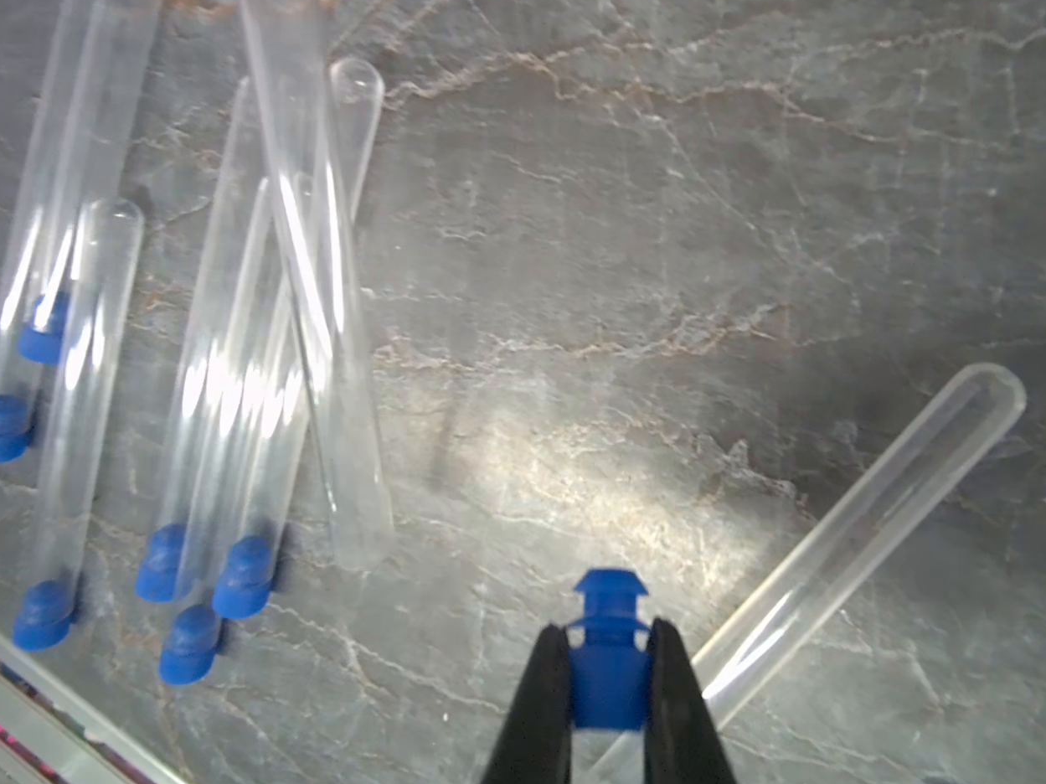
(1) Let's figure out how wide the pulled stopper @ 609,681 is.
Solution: 1.1 centimetres
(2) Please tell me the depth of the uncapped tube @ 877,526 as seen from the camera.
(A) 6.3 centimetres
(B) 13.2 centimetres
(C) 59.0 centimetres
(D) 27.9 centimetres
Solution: B
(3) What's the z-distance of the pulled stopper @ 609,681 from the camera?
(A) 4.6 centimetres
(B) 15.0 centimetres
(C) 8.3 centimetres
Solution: C
